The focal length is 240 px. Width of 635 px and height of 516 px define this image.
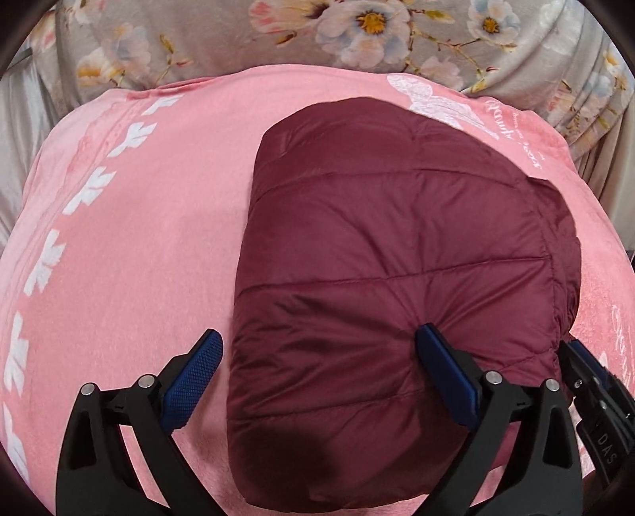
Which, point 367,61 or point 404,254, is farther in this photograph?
point 367,61

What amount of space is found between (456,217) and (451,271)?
3.0cm

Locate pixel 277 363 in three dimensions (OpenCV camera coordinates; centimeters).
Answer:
(-1.6, 4.4, 9.3)

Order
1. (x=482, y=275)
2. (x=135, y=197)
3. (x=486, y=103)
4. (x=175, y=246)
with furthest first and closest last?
1. (x=486, y=103)
2. (x=135, y=197)
3. (x=175, y=246)
4. (x=482, y=275)

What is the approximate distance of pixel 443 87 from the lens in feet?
1.50

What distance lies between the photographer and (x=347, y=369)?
0.09 metres

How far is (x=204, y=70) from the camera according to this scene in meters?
0.43

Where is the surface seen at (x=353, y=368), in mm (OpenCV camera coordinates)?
(15, 45, 92)

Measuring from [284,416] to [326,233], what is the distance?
83 millimetres

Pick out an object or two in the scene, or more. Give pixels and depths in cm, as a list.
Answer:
- pink blanket [139,238]: 21.4 cm
- dark red quilted jacket [397,258]: 11.3 cm

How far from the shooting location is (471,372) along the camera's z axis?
0.220 ft

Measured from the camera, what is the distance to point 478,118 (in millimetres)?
416

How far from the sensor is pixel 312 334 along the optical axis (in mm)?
98

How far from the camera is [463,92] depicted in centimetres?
45.7

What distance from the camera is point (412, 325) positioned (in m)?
0.10

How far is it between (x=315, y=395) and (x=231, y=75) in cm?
64.3

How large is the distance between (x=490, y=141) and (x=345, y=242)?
422mm

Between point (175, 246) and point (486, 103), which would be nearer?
point (175, 246)
